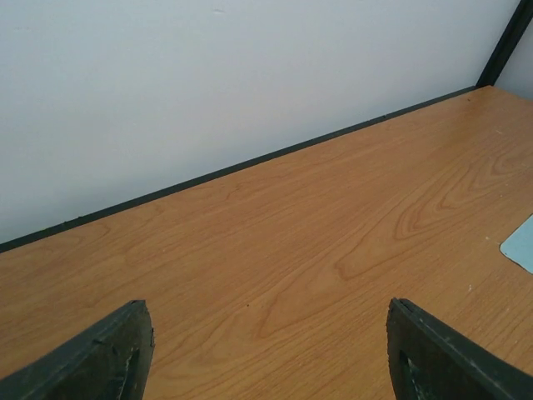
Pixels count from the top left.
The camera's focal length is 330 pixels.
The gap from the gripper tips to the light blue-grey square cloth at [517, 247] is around 41.4 cm.
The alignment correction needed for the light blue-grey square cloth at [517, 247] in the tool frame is 29.6 cm to the right and 13.8 cm down.
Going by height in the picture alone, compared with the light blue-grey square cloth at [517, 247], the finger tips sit lower.
